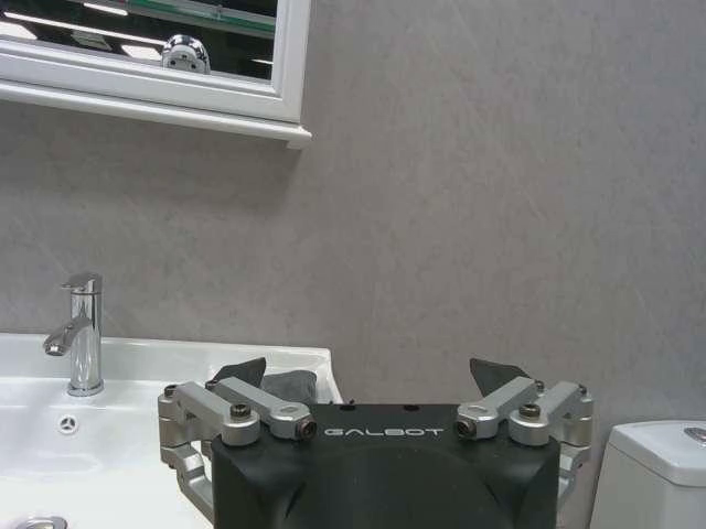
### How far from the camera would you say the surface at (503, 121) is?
83.8 cm

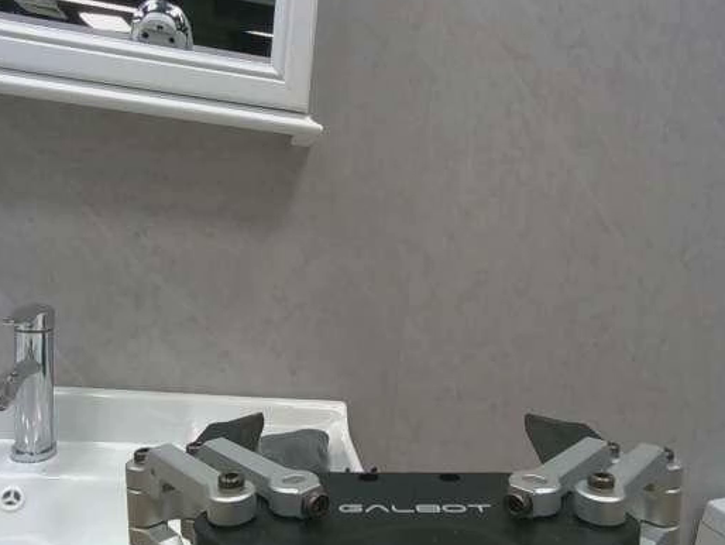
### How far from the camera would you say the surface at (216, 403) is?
76.5 cm

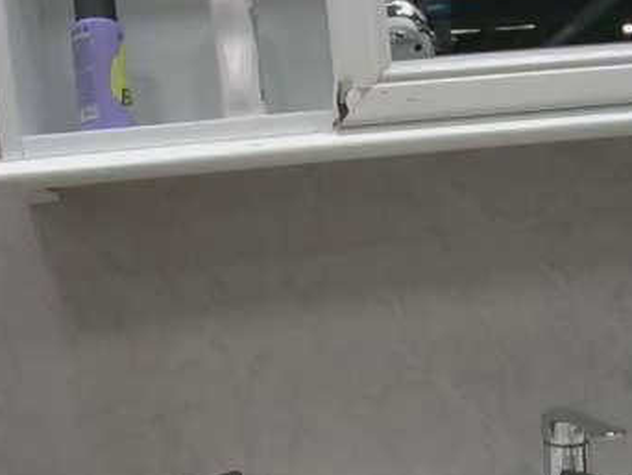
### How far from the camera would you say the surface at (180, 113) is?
71.7 cm

